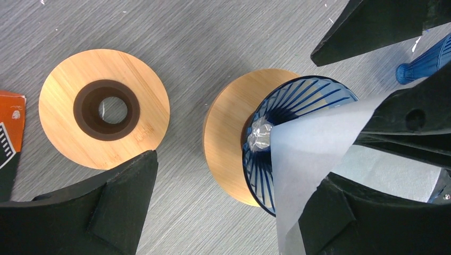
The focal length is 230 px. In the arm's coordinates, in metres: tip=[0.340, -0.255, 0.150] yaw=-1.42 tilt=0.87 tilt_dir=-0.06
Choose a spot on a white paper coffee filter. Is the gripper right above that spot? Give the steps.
White paper coffee filter: at (319, 144)
Where the gripper would land: (211, 149)
Error right in the picture: about 0.038 m
Error up in the picture: about 0.011 m
Picture right, in the arm's axes = (cos(yaw), sin(yaw)) = (cos(-1.42), sin(-1.42)) = (0.150, -0.989)
Picture up, in the arm's axes = (-sin(yaw), cos(yaw)) = (0.989, 0.150)
Move = error right * picture right + error up * picture up = 0.038 * (0.150, -0.989) + 0.011 * (0.989, 0.150) = (0.017, -0.036) m
New position = tip + move = (0.340, -0.255) + (0.017, -0.036) = (0.357, -0.291) m
Length of the move = sqrt(0.017^2 + (-0.036)^2) = 0.040 m
Lined up (within 0.02 m)? 0.040 >= 0.02, so no
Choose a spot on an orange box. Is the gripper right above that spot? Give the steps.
Orange box: at (10, 125)
Where the gripper would land: (211, 149)
Error right in the picture: about -0.176 m
Error up in the picture: about 0.020 m
Picture right, in the arm's axes = (cos(yaw), sin(yaw)) = (cos(-1.42), sin(-1.42)) = (0.150, -0.989)
Picture up, in the arm's axes = (-sin(yaw), cos(yaw)) = (0.989, 0.150)
Move = error right * picture right + error up * picture up = -0.176 * (0.150, -0.989) + 0.020 * (0.989, 0.150) = (-0.007, 0.177) m
New position = tip + move = (0.340, -0.255) + (-0.007, 0.177) = (0.333, -0.078) m
Length of the move = sqrt((-0.007)^2 + 0.177^2) = 0.177 m
Lined up (within 0.02 m)? 0.177 >= 0.02, so no
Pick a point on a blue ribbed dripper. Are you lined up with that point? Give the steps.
Blue ribbed dripper: at (294, 102)
Where the gripper would land: (211, 149)
Error right in the picture: about 0.055 m
Error up in the picture: about 0.036 m
Picture right, in the arm's axes = (cos(yaw), sin(yaw)) = (cos(-1.42), sin(-1.42)) = (0.150, -0.989)
Picture up, in the arm's axes = (-sin(yaw), cos(yaw)) = (0.989, 0.150)
Move = error right * picture right + error up * picture up = 0.055 * (0.150, -0.989) + 0.036 * (0.989, 0.150) = (0.044, -0.049) m
New position = tip + move = (0.340, -0.255) + (0.044, -0.049) = (0.384, -0.304) m
Length of the move = sqrt(0.044^2 + (-0.049)^2) = 0.066 m
Lined up (within 0.02 m)? 0.066 >= 0.02, so no
